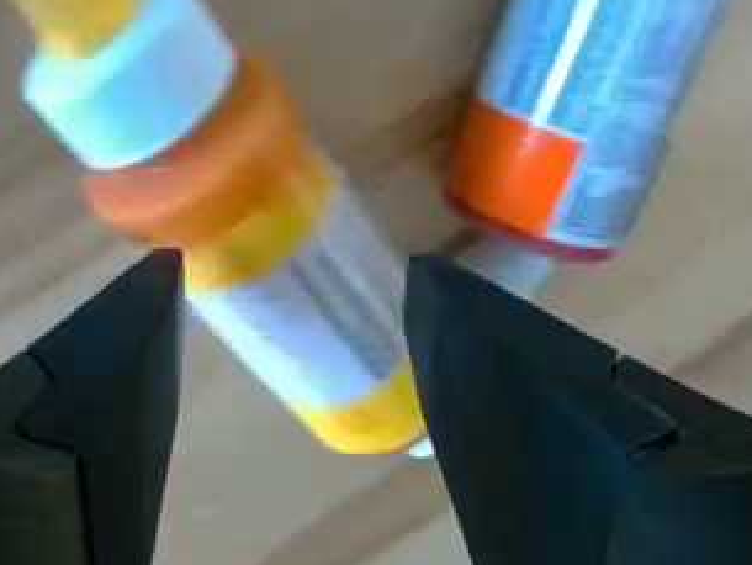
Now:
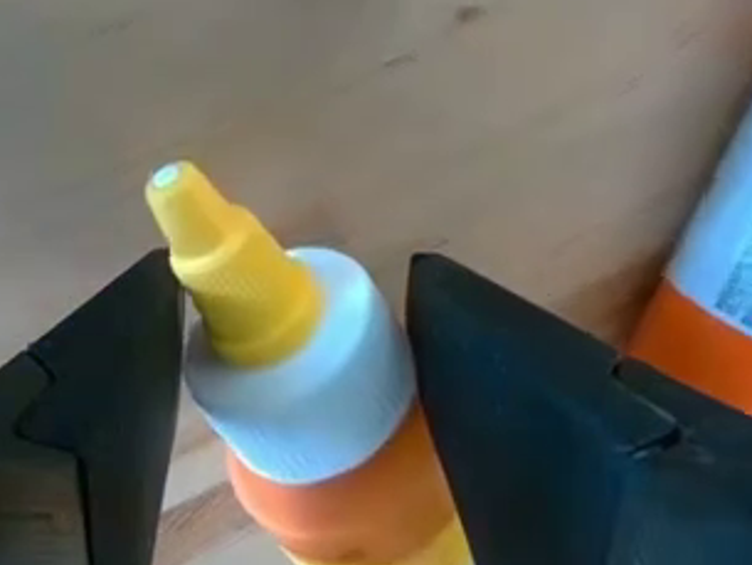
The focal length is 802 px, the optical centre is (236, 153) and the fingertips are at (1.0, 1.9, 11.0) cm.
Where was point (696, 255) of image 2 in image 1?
[491, 65]
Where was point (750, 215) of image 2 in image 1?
[528, 22]
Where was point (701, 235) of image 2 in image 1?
[499, 54]
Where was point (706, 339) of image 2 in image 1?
[499, 133]
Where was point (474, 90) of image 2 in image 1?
out of view
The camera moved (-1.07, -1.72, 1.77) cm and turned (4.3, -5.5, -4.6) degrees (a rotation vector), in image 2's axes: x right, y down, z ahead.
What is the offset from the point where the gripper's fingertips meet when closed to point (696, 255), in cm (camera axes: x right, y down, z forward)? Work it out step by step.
Same point in image 1: (491, 65)
Lens distortion: small
With the camera's turn undone = (491, 65) rotated by (-4.3, 5.5, 4.6) degrees = (581, 148)
Disparity in x = 581 − 696 = -115 px
Pixels from centre = 581 − 236 = 345 px
Depth = (focal length × move right − pixels from centre × move ahead) ÷ disparity = (802 × (-1.07) − 345 × 1.77) ÷ (-115) = (-858.14 − 610.65) ÷ (-115) = -1468.79 ÷ (-115) = 12.8 cm
Right of the camera = (x − centre x) × depth ÷ focal length = (696 − 236) × 12.8 ÷ 802 = 7.3 cm
Down from the camera = (y − centre y) × depth ÷ focal length = (255 − 153) × 12.8 ÷ 802 = 1.6 cm
Offset = (right, down, depth) − fingertips = (7.3, 1.6, 12.8) − (1.0, 1.9, 11.0) = (6.3, -0.3, 1.8) cm
Would closing now pinch that exact spot? no
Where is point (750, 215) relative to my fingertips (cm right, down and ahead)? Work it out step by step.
Same point in image 1: (528, 22)
Lens distortion: small
With the camera's turn undone = (528, 22) rotated by (-4.3, 5.5, 4.6) degrees = (623, 107)
Disparity in x = 623 − 750 = -127 px
Pixels from centre = 623 − 236 = 387 px
Depth = (focal length × move right − pixels from centre × move ahead) ÷ disparity = (802 × (-1.07) − 387 × 1.77) ÷ (-127) = (-858.14 − 684.99) ÷ (-127) = -1543.13 ÷ (-127) = 12.2 cm
Right of the camera ≈ 8.0 cm
Down from the camera ≈ 1.0 cm
Offset = (right, down, depth) − fingertips = (8.0, 1.0, 12.2) − (1.0, 1.9, 11.0) = (7.0, -0.9, 1.2) cm
Would closing now pinch that exact spot? no
